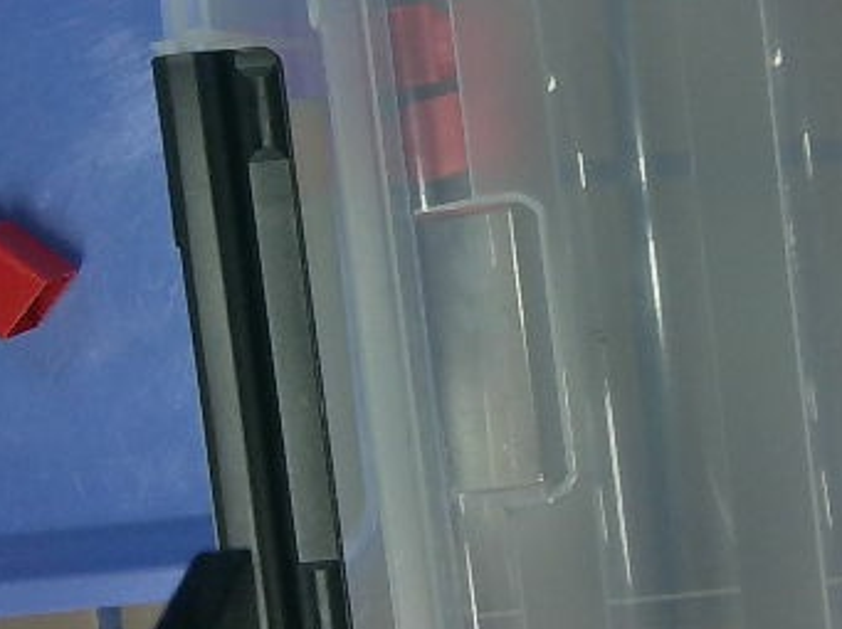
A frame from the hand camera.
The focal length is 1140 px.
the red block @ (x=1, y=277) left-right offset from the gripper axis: 21.7 cm left
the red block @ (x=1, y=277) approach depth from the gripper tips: 29.2 cm
